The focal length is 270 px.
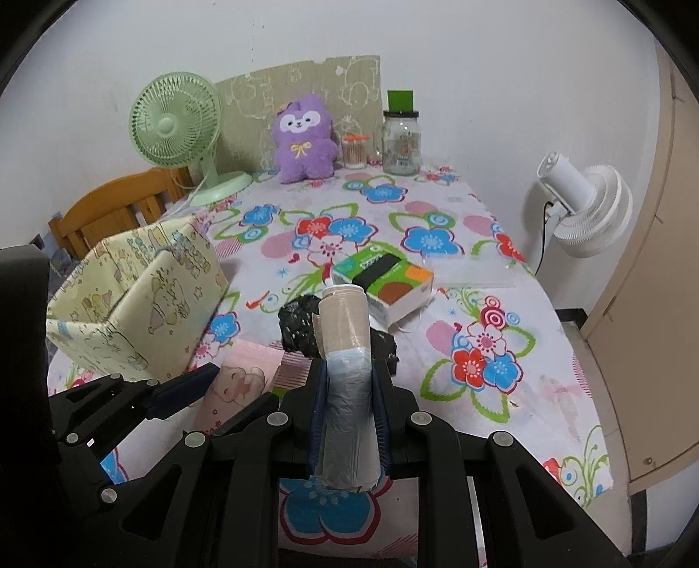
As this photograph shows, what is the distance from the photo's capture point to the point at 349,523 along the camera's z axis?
0.410 ft

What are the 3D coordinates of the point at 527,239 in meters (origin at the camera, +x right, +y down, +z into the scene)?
(0.609, -0.202, 0.744)

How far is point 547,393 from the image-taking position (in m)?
0.169

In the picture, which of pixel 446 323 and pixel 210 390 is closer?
pixel 210 390

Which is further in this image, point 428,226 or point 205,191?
point 205,191

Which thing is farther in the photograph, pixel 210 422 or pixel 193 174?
pixel 193 174

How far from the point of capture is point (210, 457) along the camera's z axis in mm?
63

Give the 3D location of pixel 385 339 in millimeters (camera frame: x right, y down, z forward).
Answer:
(29, 30, 201)

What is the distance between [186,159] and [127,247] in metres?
0.291

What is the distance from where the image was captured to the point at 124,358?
15.3 cm

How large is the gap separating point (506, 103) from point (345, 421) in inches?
30.52

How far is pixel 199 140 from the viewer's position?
0.404m

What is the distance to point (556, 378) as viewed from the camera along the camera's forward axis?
177mm

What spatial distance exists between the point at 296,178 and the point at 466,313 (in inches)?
17.77

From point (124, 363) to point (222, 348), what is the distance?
0.099m

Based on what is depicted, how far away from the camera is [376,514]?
0.128 m

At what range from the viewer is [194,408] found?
0.624 ft

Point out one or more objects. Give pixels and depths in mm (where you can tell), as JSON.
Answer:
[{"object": "wooden chair", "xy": [109, 209]}, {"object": "green tissue pack", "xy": [385, 279], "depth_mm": 209}, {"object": "beige band", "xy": [344, 349]}, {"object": "white fan", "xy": [586, 205]}]
